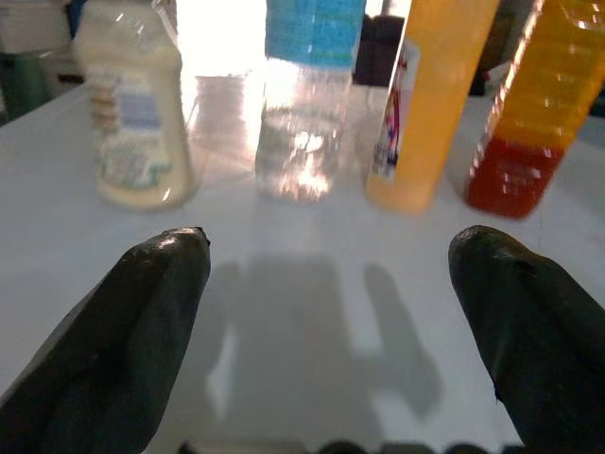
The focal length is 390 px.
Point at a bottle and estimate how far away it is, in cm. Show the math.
Pixel: (549, 90)
Opposite edges: (501, 88), (582, 121)
Size in pixels = √((582 − 501)² + (121 − 88)²) = 87 px
True size ≈ 5.5 cm
Distance from the camera = focal length × true size ÷ size in pixels = 390 × 5.5 ÷ 87 = 24.7 cm
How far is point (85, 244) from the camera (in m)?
0.20
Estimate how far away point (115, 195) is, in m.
0.23
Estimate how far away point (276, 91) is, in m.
0.23
